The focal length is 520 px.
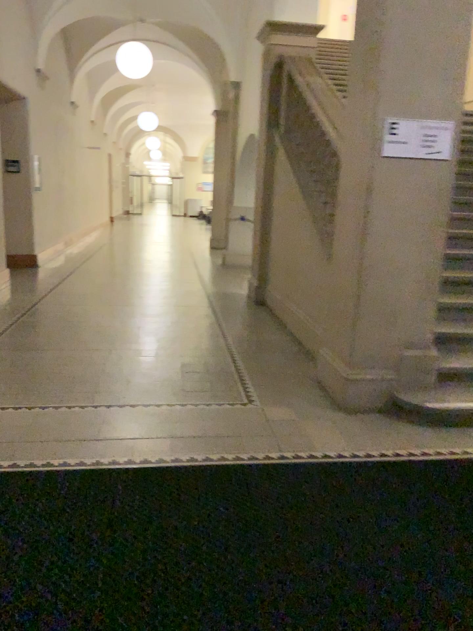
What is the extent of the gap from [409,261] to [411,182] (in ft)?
1.59

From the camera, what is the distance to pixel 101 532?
2.10 metres

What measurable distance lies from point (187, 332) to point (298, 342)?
3.45ft

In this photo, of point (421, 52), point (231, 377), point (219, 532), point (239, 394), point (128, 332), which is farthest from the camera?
point (128, 332)

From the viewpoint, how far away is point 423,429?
318cm

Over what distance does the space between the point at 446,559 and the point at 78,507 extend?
1521mm

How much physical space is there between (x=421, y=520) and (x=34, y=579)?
1.59 m

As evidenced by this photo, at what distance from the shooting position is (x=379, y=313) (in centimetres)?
334

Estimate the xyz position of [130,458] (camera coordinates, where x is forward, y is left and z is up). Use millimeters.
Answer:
(2668, 536, -766)

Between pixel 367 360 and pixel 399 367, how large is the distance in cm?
23

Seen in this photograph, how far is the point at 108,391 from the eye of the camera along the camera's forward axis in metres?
3.52

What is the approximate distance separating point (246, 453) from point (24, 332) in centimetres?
288

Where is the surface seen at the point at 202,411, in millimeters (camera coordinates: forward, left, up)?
(3271, 210, -645)

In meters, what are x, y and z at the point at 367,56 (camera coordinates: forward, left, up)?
(3.08, -0.78, 1.48)

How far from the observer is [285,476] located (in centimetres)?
259

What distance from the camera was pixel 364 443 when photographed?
295cm

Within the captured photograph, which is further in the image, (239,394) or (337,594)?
(239,394)

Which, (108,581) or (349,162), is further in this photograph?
(349,162)

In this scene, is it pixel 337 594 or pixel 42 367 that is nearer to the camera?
pixel 337 594

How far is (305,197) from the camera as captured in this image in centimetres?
488

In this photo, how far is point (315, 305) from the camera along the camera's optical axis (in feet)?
13.5

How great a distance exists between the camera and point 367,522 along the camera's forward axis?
2.25 m

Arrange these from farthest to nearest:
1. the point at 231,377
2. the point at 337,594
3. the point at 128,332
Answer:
the point at 128,332 > the point at 231,377 > the point at 337,594
